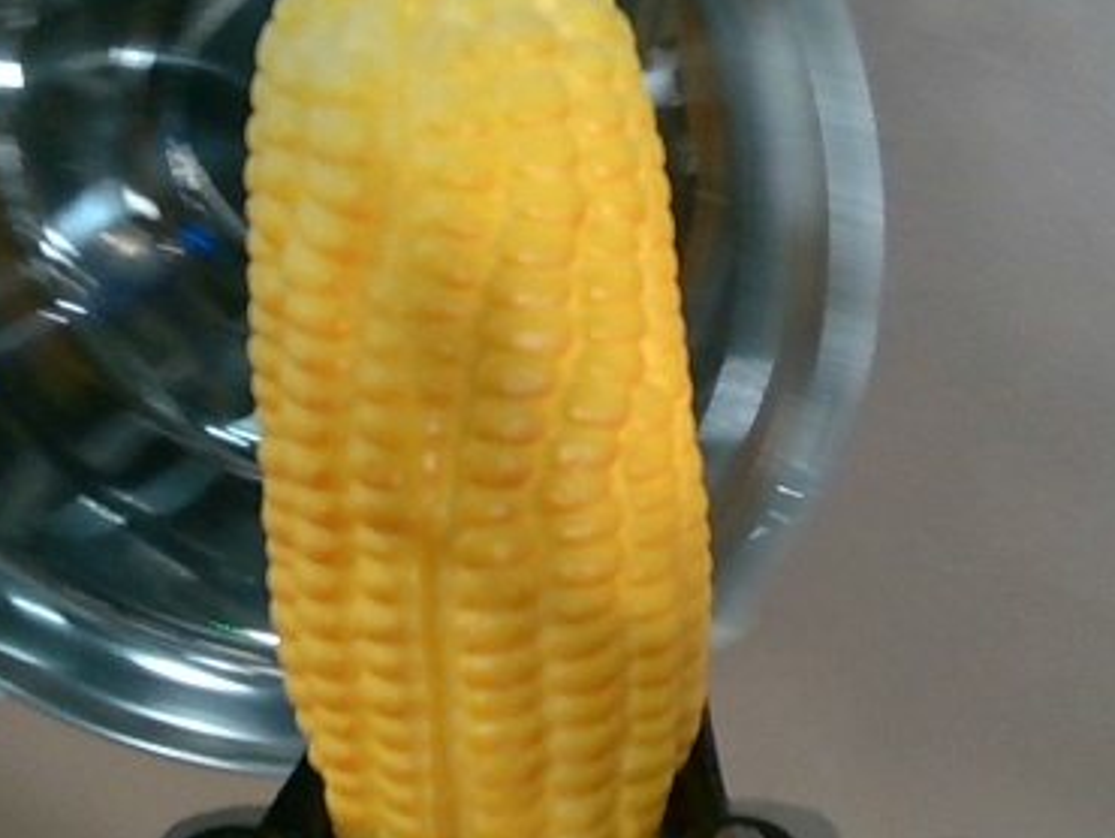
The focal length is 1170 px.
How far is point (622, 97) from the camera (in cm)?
11.0
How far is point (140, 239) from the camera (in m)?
0.333
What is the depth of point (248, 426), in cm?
33.9
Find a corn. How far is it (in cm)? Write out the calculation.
Location: (468, 402)
Edge pixels: (252, 352), (681, 316)
Apparent size = √((681 - 252)² + (352 - 316)²) = 431 px
Actual size ≈ 4.2 cm
Depth = focal length · actual size / apparent size = 1170 · 4.2 / 431 = 11.4 cm
